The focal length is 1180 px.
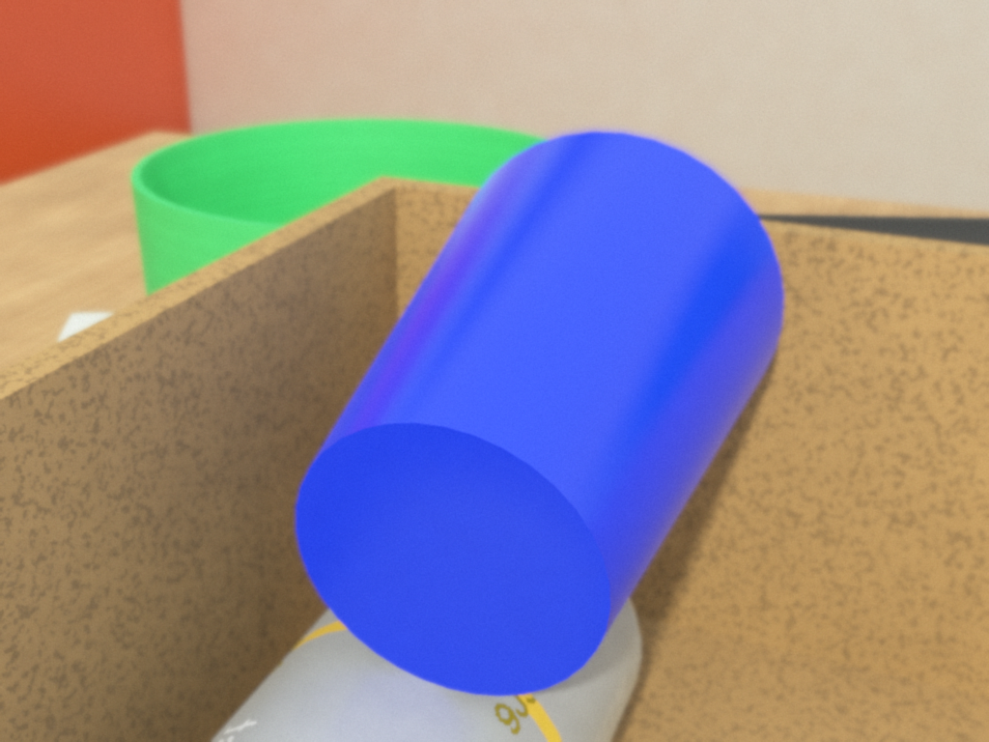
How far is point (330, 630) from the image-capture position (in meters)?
0.23

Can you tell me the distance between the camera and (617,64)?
3667 mm

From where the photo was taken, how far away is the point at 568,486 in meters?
0.18

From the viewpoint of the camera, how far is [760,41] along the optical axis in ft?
11.25

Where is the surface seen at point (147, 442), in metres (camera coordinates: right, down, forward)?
(-0.067, 0.014, 0.227)

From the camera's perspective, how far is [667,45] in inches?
140.50

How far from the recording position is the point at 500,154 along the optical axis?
50.3 centimetres

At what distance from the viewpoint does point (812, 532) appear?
308 mm

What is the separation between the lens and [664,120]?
3.65 meters

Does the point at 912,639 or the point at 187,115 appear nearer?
the point at 912,639

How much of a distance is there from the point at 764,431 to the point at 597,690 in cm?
9.5

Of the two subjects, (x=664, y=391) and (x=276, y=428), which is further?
(x=276, y=428)

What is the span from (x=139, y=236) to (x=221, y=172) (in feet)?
0.26

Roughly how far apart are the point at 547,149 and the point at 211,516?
0.351ft

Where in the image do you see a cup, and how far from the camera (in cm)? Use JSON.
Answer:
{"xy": [542, 413], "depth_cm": 18.4}

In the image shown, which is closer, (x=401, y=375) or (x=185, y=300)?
(x=401, y=375)

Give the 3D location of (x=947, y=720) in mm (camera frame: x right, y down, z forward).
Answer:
(114, 88, 299)

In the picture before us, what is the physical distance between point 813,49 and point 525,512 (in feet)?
11.28
